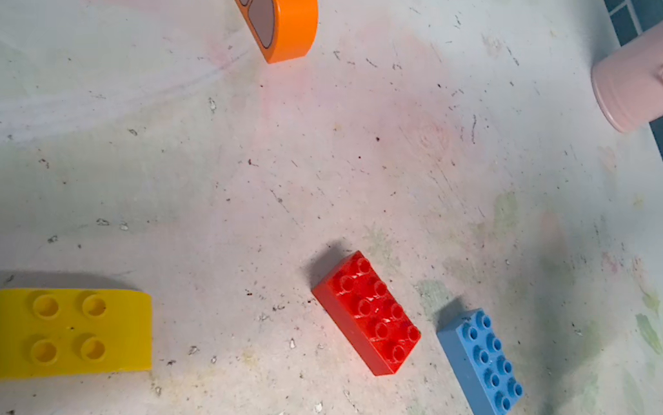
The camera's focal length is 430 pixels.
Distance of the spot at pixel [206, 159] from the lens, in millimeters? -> 248 mm
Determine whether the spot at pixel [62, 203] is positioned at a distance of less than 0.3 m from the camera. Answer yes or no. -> Yes
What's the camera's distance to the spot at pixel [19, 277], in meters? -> 0.188 m
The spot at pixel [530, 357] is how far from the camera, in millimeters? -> 327 mm
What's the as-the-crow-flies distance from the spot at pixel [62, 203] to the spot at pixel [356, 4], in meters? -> 0.252 m
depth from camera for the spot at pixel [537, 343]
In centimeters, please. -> 33.5 cm
